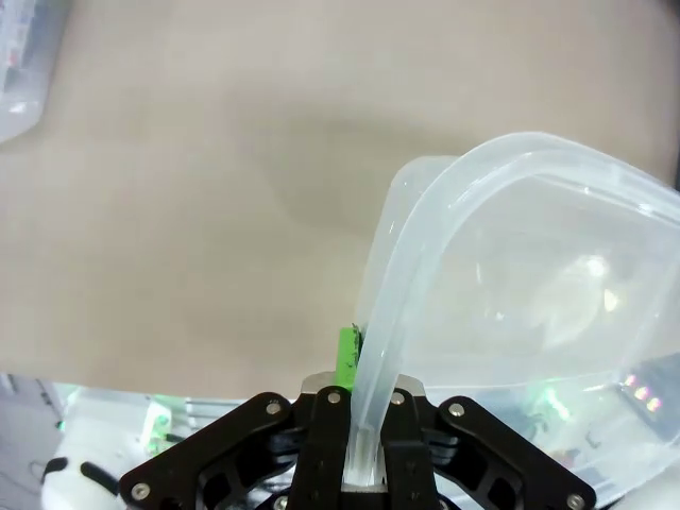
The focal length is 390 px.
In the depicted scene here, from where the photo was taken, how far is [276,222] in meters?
0.309

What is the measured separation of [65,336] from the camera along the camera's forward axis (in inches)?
12.55

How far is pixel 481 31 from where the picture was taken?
267mm

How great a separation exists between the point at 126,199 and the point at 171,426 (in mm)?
405

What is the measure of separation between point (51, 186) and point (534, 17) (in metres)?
0.452

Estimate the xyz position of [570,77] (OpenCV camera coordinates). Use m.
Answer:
(0.217, -0.174, 0.290)

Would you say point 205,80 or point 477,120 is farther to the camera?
point 477,120

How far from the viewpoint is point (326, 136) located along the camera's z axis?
0.288 meters

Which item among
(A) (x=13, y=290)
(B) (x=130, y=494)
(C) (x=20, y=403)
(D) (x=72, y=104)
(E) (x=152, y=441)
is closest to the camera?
(B) (x=130, y=494)

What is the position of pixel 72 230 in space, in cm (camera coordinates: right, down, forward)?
(-23.6, -2.7, 28.3)

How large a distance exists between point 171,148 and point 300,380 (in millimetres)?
249

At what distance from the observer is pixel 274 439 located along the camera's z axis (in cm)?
9.8

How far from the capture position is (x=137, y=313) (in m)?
0.321

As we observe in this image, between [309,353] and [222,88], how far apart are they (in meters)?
0.248

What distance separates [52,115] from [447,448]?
0.354 meters

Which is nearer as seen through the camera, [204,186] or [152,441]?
[204,186]

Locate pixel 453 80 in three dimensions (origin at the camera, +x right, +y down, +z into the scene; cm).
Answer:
(9.2, -14.7, 28.2)

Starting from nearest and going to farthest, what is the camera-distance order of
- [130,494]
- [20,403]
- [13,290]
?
[130,494] → [13,290] → [20,403]

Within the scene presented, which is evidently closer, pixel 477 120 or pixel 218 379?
pixel 477 120

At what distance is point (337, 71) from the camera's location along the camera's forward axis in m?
0.269

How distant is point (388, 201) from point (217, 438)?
0.243 meters

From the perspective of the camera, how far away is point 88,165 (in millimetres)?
265

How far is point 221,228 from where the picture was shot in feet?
0.998
